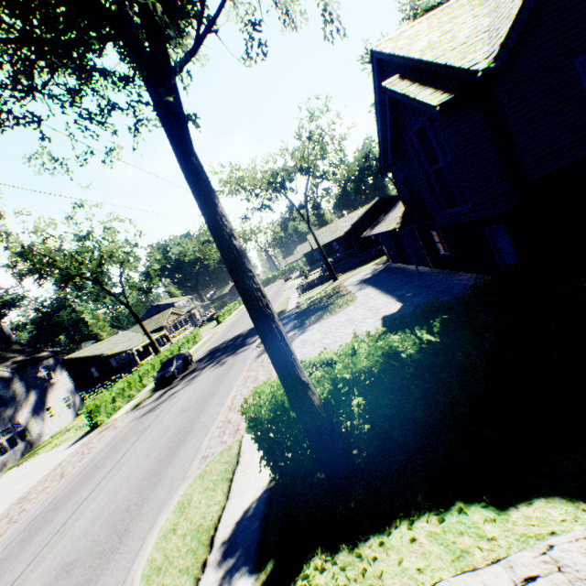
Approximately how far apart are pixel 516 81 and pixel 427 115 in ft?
8.16

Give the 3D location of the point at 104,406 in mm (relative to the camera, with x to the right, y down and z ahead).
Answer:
(-14279, 8651, 22234)

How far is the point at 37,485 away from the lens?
15.6 meters

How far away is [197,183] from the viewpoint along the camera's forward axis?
570 centimetres

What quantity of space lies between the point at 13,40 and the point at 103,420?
22797 mm

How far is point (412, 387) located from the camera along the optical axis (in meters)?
6.00

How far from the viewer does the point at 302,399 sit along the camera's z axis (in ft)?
19.2

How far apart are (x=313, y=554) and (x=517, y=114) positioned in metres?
11.9

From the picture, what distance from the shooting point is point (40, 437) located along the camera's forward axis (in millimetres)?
26688

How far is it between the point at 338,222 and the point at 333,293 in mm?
19967

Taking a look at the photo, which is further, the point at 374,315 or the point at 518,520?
the point at 374,315

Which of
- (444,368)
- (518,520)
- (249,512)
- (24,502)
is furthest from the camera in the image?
(24,502)

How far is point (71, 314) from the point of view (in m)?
75.8

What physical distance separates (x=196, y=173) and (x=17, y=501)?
19699 mm

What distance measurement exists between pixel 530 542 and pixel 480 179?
9167 millimetres

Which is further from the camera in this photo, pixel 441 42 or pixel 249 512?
pixel 441 42

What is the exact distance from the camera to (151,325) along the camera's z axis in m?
55.2

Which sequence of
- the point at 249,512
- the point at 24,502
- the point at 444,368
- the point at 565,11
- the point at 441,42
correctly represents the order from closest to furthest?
the point at 444,368, the point at 249,512, the point at 565,11, the point at 441,42, the point at 24,502

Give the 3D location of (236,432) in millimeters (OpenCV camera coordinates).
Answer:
(-2006, 4974, 10438)

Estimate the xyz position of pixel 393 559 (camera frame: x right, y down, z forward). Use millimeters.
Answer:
(1500, 3992, 4383)

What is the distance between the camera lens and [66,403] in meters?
30.6

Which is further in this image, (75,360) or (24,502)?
(75,360)

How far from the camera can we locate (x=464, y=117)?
901cm
